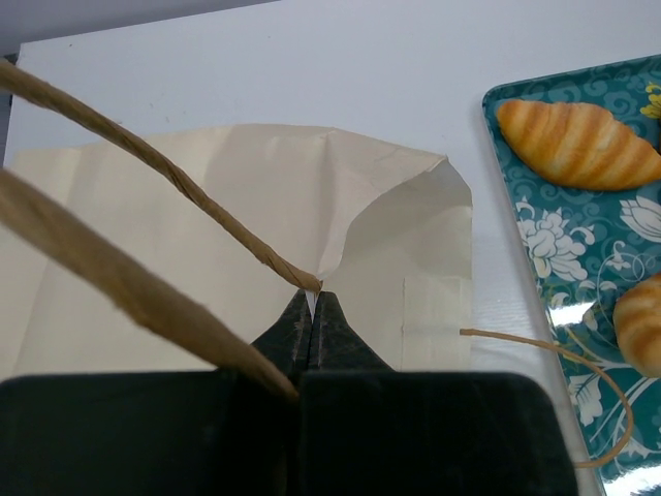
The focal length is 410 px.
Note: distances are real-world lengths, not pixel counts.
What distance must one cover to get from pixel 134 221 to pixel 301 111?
0.193 metres

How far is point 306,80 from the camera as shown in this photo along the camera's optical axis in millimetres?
422

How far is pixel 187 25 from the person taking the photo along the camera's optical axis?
1.513 ft

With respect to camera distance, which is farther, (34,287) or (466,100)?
(466,100)

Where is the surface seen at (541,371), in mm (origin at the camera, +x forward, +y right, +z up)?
(319, 166, -93)

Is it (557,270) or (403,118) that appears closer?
(557,270)

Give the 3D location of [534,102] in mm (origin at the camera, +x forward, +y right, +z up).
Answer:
(351, 176, 132)

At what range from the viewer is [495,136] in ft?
1.242

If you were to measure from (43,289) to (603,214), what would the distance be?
19.42 inches

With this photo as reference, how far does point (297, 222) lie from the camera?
316mm

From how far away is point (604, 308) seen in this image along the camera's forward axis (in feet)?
1.070

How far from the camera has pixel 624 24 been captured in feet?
1.317

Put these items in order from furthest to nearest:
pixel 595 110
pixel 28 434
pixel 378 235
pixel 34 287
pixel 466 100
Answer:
pixel 466 100 > pixel 34 287 > pixel 595 110 > pixel 378 235 > pixel 28 434

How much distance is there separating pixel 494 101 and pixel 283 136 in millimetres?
207

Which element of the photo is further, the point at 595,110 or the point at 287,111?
the point at 287,111

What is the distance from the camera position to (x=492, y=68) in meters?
0.404

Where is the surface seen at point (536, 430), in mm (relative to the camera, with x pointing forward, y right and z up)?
(32, 16, -14)

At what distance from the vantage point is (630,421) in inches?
11.74

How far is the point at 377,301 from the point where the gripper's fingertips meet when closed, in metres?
0.164

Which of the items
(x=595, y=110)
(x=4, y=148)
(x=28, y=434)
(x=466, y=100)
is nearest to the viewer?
(x=28, y=434)

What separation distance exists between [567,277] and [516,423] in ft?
1.161

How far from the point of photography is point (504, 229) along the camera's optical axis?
0.354m

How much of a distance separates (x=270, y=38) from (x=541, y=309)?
15.34 inches

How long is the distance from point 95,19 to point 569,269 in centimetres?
57.4

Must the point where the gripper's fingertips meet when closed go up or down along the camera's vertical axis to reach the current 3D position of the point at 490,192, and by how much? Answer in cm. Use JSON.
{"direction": "up", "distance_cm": 7.2}

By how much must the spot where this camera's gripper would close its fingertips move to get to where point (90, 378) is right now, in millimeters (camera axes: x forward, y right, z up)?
(-115, -15, 5)

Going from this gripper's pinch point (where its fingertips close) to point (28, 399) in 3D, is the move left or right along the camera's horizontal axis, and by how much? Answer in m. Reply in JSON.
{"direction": "left", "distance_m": 0.020}
